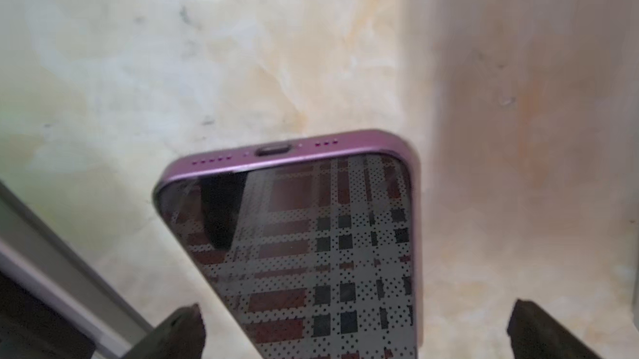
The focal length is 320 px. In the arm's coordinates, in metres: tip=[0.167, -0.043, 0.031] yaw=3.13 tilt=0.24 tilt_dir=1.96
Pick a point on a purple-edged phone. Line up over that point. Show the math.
Purple-edged phone: at (292, 218)
Spot straight below the gripper: (347, 256)
Offset right in the image ≈ -0.016 m
Offset up in the image ≈ 0.020 m
Image right, in the arm's axes = (cos(yaw), sin(yaw)) = (cos(3.13), sin(3.13)) = (-1.000, 0.012)
Image up, in the arm's axes = (-sin(yaw), cos(yaw)) = (-0.012, -1.000)
Move = offset right × image right + offset up × image up = -0.016 × (-1.000, 0.012) + 0.020 × (-0.012, -1.000) = (0.016, -0.020) m
Target = tip + move = (0.167, -0.043) + (0.016, -0.020) = (0.183, -0.063) m
Length of the move = √(0.016² + (-0.020)²) = 0.026 m
Lined up before the move (within 0.02 m)? 0.026 ≥ 0.02, so no
